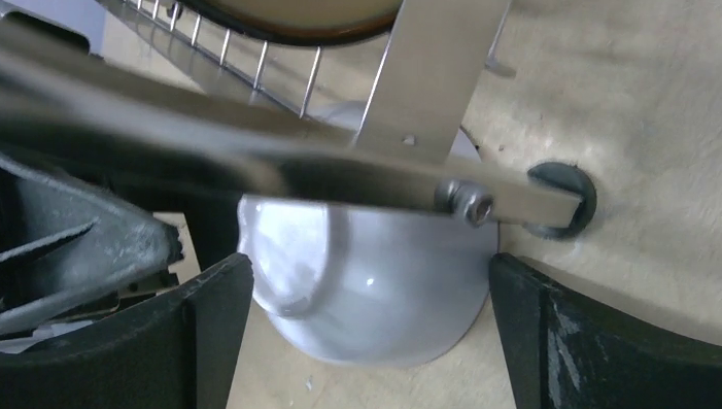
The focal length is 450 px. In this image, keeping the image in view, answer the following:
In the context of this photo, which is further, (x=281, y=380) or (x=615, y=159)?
(x=281, y=380)

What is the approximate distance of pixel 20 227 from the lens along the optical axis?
6.76 inches

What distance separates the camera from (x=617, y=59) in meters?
0.126

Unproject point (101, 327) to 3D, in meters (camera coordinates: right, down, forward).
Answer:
(-0.050, 0.024, 0.087)

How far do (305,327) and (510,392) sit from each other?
72 millimetres

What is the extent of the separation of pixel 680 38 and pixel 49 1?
716mm

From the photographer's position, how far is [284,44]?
0.111 m

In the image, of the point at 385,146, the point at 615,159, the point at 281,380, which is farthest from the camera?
the point at 281,380

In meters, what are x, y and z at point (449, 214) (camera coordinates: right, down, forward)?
(0.018, 0.002, 0.089)

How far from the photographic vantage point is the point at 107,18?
0.597 m

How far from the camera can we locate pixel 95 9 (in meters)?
0.620

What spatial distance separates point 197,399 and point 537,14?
0.490 ft

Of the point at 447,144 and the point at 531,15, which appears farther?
the point at 531,15

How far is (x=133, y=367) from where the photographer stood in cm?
7.5

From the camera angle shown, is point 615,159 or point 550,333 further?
point 615,159

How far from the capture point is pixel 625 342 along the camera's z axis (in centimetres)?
7.3

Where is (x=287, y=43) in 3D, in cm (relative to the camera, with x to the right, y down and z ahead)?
(-1.8, -3.9, 11.1)

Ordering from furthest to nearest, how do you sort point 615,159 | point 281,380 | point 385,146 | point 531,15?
point 281,380 > point 531,15 > point 615,159 > point 385,146

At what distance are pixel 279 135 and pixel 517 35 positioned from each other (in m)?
0.112

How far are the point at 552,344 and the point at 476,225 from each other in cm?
3.3

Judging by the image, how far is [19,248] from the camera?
0.163m

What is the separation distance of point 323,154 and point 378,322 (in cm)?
7.7

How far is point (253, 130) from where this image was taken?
0.071 metres
